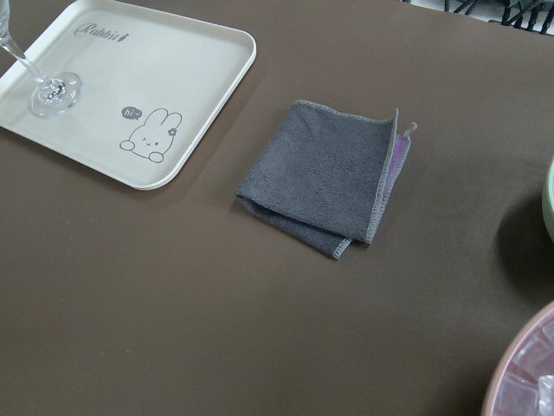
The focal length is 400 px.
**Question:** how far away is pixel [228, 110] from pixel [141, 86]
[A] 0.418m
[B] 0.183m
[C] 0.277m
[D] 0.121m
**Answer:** D

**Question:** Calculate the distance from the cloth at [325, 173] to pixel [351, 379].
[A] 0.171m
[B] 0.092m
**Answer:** A

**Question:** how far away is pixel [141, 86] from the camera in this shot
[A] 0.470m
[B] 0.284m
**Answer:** A

